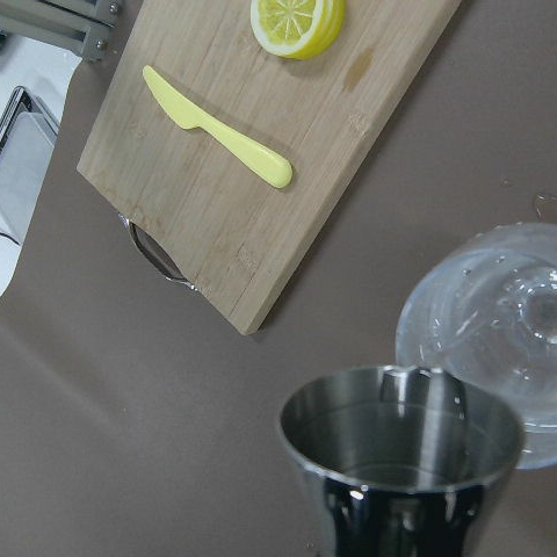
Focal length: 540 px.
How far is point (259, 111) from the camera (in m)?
0.40
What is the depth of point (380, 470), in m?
0.18
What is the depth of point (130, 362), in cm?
51.4
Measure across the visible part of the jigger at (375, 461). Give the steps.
Real size ~ 5.8 cm
Edge pixels: (295, 461), (518, 461)
Apparent size = 518 - 295 = 223 px
